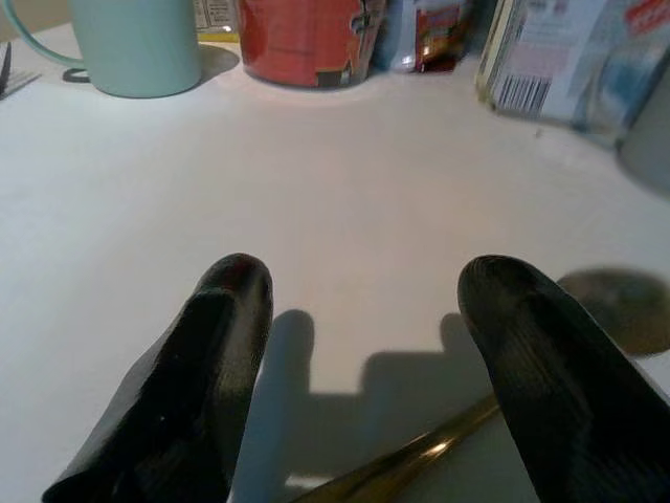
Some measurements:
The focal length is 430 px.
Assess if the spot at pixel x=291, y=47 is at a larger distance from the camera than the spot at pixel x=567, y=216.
yes
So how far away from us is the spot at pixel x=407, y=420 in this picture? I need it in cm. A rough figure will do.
13 centimeters
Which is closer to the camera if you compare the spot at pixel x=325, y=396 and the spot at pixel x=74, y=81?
the spot at pixel x=325, y=396
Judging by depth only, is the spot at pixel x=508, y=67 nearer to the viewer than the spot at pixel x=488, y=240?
no
